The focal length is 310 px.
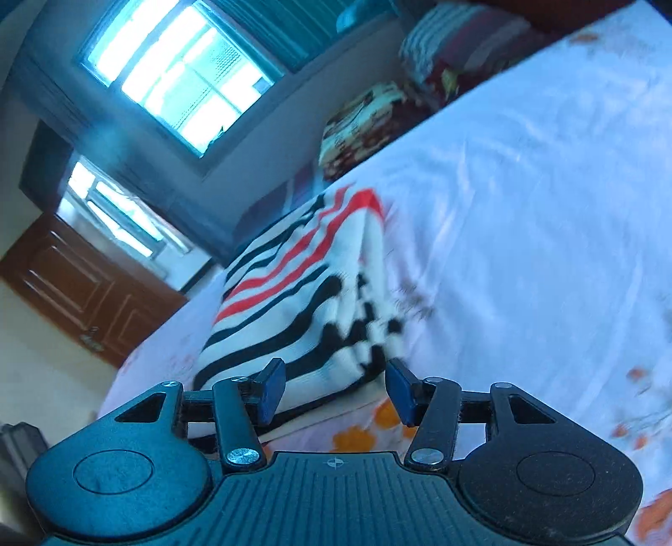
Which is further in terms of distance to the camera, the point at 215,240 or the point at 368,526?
the point at 215,240

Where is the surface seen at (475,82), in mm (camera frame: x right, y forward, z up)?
(520, 917, 797)

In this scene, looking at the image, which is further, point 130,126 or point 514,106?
point 130,126

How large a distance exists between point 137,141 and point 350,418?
2.145 metres

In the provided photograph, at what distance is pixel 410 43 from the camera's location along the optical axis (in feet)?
3.765

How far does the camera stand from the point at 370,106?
44.73 inches

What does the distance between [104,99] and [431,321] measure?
7.514 feet

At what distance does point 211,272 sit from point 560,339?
3752 mm

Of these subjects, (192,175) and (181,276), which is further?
(181,276)

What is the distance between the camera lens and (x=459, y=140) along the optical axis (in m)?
0.313

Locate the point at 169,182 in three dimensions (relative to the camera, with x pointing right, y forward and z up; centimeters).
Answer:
(-111.4, 173.7, 71.4)

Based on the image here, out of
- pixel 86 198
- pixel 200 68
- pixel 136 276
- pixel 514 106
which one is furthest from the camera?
pixel 86 198

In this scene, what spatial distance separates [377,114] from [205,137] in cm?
130.0

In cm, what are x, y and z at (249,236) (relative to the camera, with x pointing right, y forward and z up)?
(-47.2, 157.4, 28.8)

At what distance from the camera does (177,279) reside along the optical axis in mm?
3757

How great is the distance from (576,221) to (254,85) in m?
2.013

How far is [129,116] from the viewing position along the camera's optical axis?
143.2 cm

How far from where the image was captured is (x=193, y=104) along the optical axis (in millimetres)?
1609

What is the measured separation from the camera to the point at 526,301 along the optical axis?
17.2 centimetres

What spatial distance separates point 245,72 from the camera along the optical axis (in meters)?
1.533

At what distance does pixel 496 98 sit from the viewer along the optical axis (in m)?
0.320

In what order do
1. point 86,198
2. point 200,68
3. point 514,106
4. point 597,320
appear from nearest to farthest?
1. point 597,320
2. point 514,106
3. point 200,68
4. point 86,198

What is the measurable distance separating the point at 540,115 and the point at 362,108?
3.802ft
